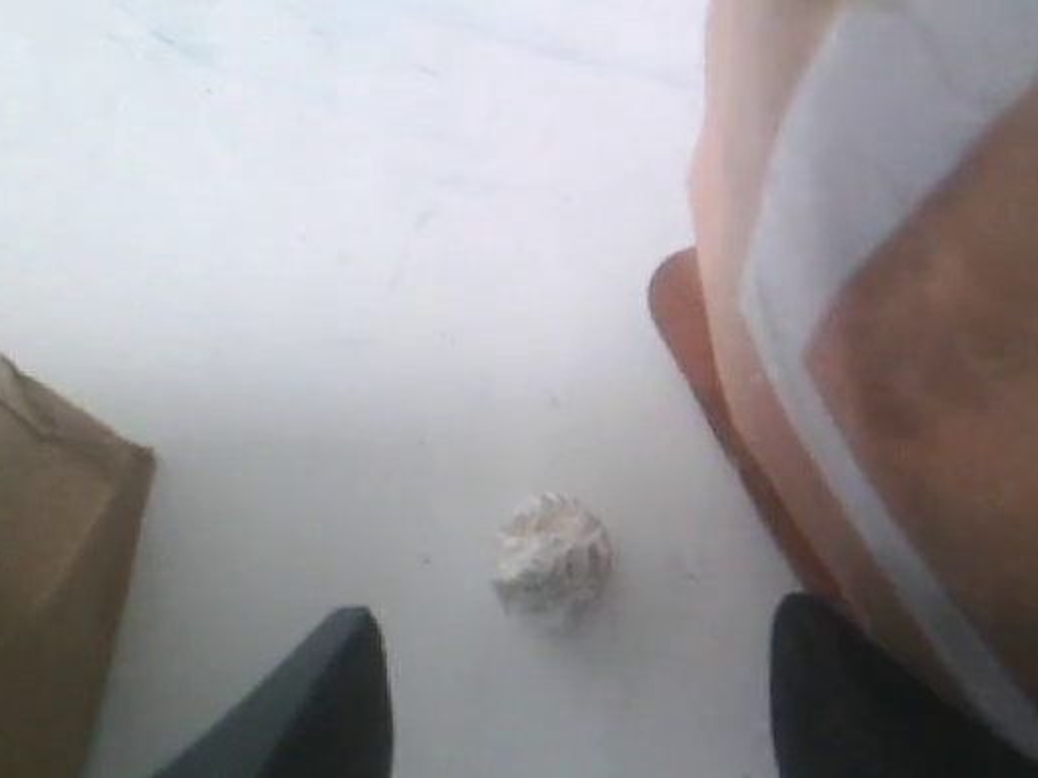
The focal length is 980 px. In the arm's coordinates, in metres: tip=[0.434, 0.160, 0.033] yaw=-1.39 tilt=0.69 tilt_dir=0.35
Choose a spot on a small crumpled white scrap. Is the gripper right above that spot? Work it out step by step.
Small crumpled white scrap: pixel (552, 556)
Where the gripper would land: (572, 703)
Gap right in the image ≈ -0.003 m
Gap up in the image ≈ 0.021 m
Image right, in the arm's axes = (cos(yaw), sin(yaw)) = (cos(-1.39), sin(-1.39)) = (0.180, -0.984)
Image up, in the arm's axes = (-sin(yaw), cos(yaw)) = (0.984, 0.180)
Move = gap right × image right + gap up × image up = -0.003 × (0.180, -0.984) + 0.021 × (0.984, 0.180) = (0.020, 0.007) m
New position = tip + move = (0.434, 0.160) + (0.020, 0.007) = (0.454, 0.167) m
Length of the move = √(0.020² + 0.007²) = 0.021 m
Lined up (within 0.02 m)? 0.021 ≥ 0.02, so no
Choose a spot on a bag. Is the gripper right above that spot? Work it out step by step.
Bag: pixel (2, 596)
Where the gripper would land: (572, 703)
Gap right in the image ≈ -0.080 m
Gap up in the image ≈ 0.014 m
Image right, in the arm's axes = (cos(yaw), sin(yaw)) = (cos(-1.39), sin(-1.39)) = (0.180, -0.984)
Image up, in the arm's axes = (-sin(yaw), cos(yaw)) = (0.984, 0.180)
Move = gap right × image right + gap up × image up = -0.080 × (0.180, -0.984) + 0.014 × (0.984, 0.180) = (-0.001, 0.081) m
New position = tip + move = (0.434, 0.160) + (-0.001, 0.081) = (0.433, 0.241) m
Length of the move = √((-0.001)² + 0.081²) = 0.081 m
Lined up (within 0.02 m)? 0.081 ≥ 0.02, so no
